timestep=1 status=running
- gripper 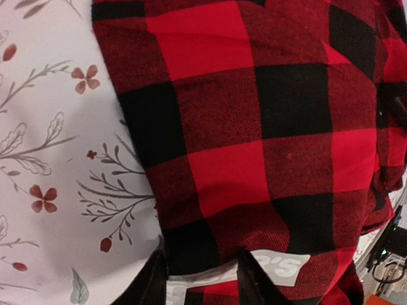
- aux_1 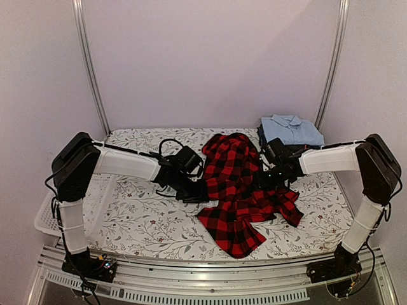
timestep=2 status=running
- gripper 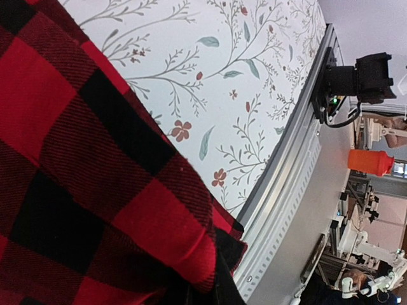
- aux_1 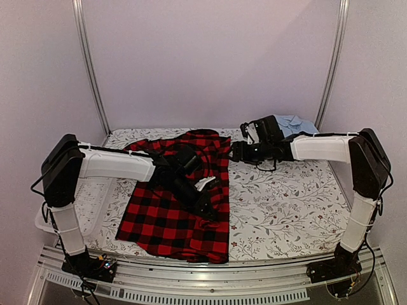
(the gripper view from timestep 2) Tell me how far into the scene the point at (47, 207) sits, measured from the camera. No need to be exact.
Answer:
8 centimeters.
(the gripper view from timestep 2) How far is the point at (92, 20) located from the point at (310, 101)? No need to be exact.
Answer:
34 centimeters.
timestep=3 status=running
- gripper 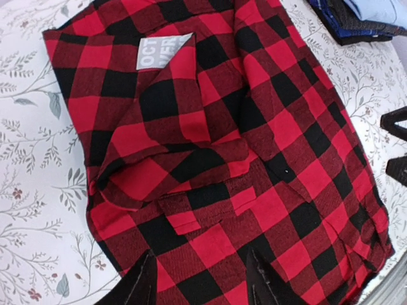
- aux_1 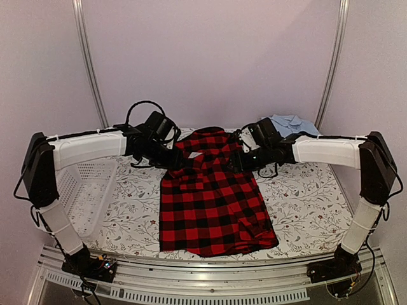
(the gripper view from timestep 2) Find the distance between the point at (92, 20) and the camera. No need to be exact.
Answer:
11 centimeters.
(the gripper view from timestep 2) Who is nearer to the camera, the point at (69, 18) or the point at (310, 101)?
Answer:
The point at (69, 18).
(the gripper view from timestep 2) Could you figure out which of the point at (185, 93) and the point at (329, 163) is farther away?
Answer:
The point at (329, 163).
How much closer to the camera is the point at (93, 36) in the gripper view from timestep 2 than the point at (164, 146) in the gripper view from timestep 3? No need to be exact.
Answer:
7 centimeters.
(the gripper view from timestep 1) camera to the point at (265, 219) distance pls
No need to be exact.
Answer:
10 centimeters.
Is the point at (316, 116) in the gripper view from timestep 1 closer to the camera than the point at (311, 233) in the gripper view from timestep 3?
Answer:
Yep.
